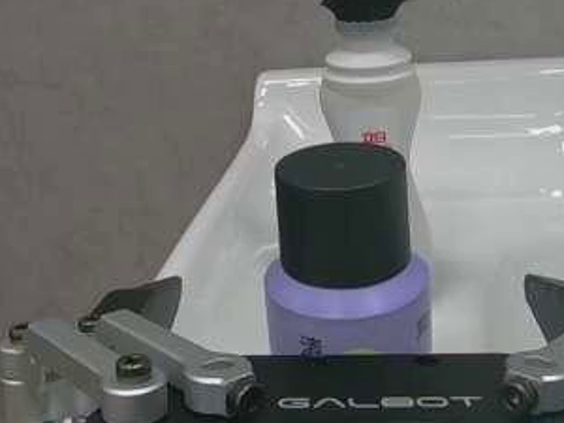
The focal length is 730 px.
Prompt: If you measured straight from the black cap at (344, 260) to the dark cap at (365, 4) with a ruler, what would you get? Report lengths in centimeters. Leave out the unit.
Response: 15

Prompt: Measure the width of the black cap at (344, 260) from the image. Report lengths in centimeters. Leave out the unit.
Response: 3

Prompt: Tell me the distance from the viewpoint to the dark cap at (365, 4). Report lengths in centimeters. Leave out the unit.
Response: 29

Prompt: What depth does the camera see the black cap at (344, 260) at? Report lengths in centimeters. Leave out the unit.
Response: 16

